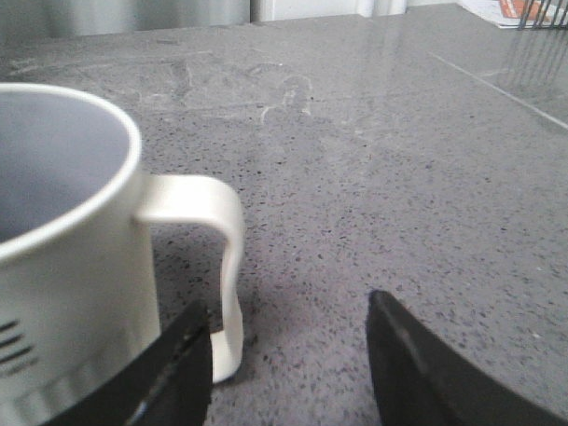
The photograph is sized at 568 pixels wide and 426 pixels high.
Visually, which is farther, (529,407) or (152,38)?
(152,38)

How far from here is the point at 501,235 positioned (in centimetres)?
25.1

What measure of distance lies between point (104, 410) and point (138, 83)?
1.156 ft

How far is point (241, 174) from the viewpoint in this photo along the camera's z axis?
0.929 feet

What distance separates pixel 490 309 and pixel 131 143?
0.562 feet

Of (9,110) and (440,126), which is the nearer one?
(9,110)

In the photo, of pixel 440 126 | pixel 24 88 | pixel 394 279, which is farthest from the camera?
pixel 440 126

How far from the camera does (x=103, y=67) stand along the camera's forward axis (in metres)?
0.40

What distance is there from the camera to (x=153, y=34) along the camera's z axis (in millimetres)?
477

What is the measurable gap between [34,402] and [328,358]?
0.349 ft

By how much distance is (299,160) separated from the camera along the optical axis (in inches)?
11.82

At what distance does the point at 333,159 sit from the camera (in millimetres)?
304

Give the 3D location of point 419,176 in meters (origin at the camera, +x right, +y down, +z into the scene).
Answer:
(0.086, -0.023, 0.293)

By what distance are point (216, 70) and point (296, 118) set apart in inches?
4.38

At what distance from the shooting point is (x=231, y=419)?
0.16 metres

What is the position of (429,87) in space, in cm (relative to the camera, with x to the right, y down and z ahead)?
(13.0, -11.2, 41.0)

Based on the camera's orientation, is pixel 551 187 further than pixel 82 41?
No

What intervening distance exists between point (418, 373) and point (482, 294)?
0.510ft

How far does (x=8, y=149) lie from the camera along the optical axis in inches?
5.70

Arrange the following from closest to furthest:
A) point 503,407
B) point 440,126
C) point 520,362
1. point 503,407
2. point 520,362
3. point 440,126

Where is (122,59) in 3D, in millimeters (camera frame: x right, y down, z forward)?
(-147, -141, 418)

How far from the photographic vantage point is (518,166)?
0.31 meters

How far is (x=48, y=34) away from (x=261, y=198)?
0.39 metres
